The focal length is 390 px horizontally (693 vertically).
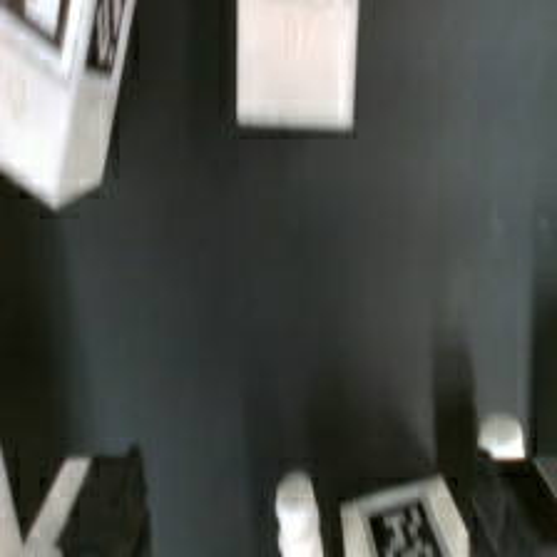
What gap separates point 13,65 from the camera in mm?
98

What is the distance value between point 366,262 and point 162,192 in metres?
0.07

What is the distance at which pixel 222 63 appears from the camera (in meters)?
0.13

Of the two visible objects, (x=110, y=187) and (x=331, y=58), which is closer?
(x=331, y=58)

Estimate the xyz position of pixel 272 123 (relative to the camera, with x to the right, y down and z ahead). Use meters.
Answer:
(-0.003, -0.022, 0.102)

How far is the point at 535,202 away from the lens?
0.14 metres

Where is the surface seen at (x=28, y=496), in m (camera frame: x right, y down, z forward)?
(-0.095, 0.047, 0.147)

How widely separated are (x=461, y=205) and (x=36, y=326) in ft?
0.50

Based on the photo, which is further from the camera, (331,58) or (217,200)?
(217,200)

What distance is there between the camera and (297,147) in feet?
0.44

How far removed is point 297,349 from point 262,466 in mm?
29

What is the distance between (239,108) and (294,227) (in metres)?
0.04

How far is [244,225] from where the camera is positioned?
137mm

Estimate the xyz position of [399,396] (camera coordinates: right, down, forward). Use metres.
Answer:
(0.043, 0.026, 0.146)

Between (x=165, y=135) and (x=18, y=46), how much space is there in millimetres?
43

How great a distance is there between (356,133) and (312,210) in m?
0.02

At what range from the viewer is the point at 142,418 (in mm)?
145

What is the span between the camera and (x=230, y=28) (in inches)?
5.04

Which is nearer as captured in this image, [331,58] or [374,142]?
[331,58]

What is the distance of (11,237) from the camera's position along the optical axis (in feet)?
0.44

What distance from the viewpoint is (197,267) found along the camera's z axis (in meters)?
0.14
